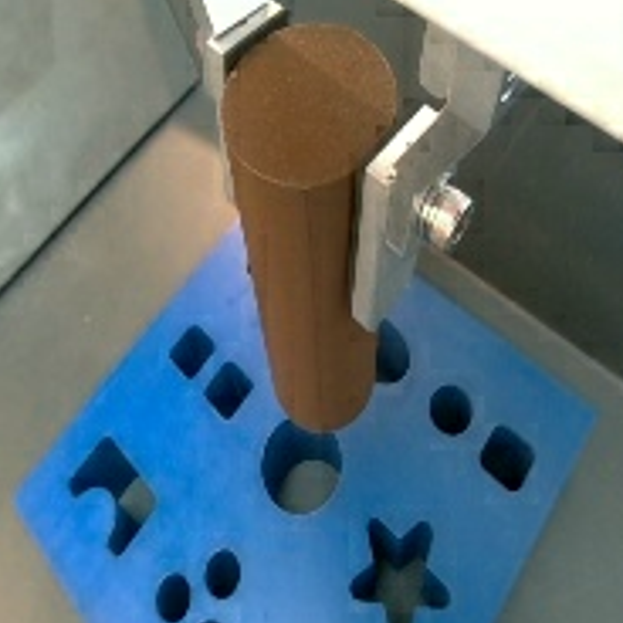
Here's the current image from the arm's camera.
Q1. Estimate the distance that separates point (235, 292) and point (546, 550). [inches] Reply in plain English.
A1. Roughly 8.4 inches in a straight line.

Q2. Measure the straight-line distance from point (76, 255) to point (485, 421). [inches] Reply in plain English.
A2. Somewhere around 13.4 inches.

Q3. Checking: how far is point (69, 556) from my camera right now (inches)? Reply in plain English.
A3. 10.7 inches from the camera.

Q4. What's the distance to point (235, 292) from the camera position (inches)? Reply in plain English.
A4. Roughly 13.2 inches.

